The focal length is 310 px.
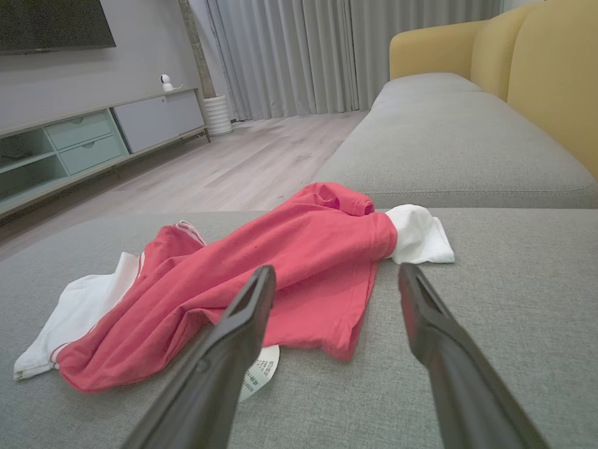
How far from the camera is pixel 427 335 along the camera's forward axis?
7.7 centimetres

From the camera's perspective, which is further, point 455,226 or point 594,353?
point 455,226

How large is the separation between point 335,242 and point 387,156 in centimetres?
44.3

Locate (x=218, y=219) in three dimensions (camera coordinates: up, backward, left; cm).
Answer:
(0.6, -47.9, 12.0)

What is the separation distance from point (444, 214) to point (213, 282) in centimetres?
28.3

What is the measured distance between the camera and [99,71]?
2509mm

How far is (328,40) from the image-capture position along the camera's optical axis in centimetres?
334.2

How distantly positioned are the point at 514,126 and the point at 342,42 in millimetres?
3067

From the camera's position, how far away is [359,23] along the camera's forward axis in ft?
10.395

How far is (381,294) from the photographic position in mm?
246

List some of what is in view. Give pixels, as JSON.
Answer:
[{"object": "garment", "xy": [271, 258]}]

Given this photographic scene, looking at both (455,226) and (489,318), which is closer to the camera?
(489,318)

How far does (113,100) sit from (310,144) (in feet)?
5.237

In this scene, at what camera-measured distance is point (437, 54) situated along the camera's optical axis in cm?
232.4

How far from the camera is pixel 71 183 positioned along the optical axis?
76.97 inches

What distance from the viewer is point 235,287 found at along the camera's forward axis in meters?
0.249

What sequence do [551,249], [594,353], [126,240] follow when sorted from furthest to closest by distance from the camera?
[126,240]
[551,249]
[594,353]

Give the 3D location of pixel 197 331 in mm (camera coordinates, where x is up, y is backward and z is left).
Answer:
(-85, -246, 80)
